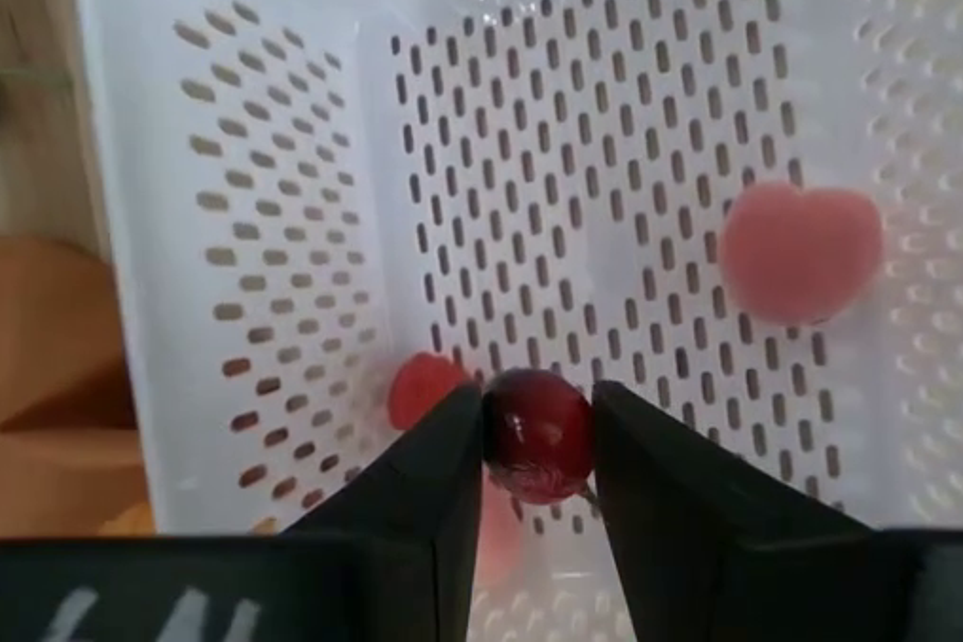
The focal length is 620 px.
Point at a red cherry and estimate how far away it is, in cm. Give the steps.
Pixel: (535, 408)
Opposite edges: (534, 371), (540, 503)
Apparent size = sqrt((540 - 534)^2 + (503 - 371)^2) = 132 px
Physical size ≈ 2.2 cm
Depth = focal length * physical size / apparent size = 620 * 2.2 / 132 = 10.3 cm
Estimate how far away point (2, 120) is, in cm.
21.4
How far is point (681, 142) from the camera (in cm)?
15.7
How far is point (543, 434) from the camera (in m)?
0.099
